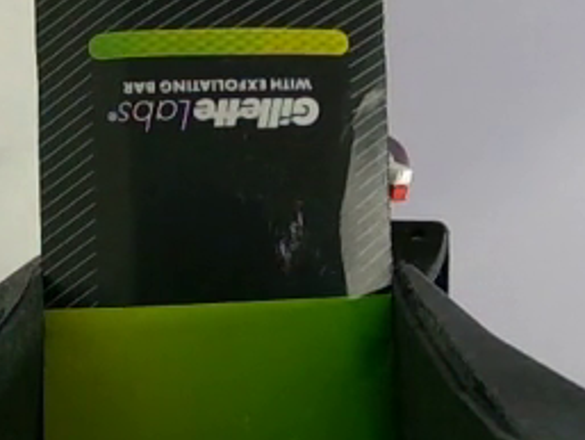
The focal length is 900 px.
point (265, 39) distance to camera: 13.3 centimetres.
point (269, 279) range from camera: 13.1 centimetres.
point (565, 320) observed depth: 82.5 centimetres.
viewer distance to point (356, 404): 13.1 centimetres.
point (76, 368) camera depth: 12.7 centimetres.
